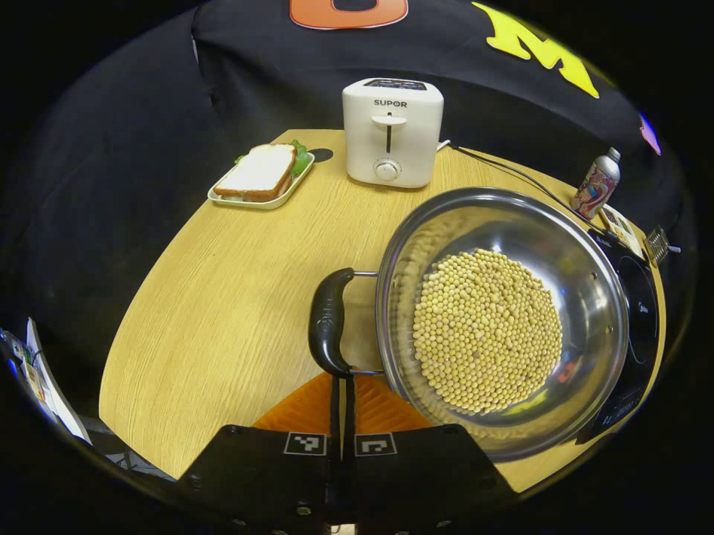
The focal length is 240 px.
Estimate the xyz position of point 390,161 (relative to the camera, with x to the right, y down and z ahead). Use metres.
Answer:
(0.043, -0.153, 0.274)

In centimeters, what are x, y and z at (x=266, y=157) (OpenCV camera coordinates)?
(-14.0, -19.8, 31.8)

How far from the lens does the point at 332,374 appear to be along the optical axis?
123 millimetres

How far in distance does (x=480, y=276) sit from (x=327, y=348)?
19.2cm

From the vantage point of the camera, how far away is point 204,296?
0.741ft

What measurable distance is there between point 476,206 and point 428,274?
0.315 feet

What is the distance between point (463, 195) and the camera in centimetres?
21.1

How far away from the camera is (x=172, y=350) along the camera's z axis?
0.609 feet

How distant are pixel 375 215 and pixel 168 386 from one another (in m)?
0.337

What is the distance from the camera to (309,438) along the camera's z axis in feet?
0.203

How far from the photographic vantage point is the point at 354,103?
0.699ft

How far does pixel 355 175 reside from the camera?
12.34 inches

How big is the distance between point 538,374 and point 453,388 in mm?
102

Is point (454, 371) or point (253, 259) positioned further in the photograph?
point (253, 259)

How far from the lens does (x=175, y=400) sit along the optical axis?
153 millimetres

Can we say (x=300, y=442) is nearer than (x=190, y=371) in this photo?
Yes

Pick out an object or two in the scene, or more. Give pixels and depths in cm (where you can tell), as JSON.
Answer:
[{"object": "cable", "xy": [507, 167]}, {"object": "small tray", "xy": [274, 203], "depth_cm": 28.7}, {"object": "black induction cooktop", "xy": [642, 312]}, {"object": "bottle", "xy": [594, 183]}, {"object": "steel pot", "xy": [462, 223], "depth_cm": 23.1}, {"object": "wooden table", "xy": [217, 297], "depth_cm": 22.6}]

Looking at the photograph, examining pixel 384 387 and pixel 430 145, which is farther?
pixel 430 145
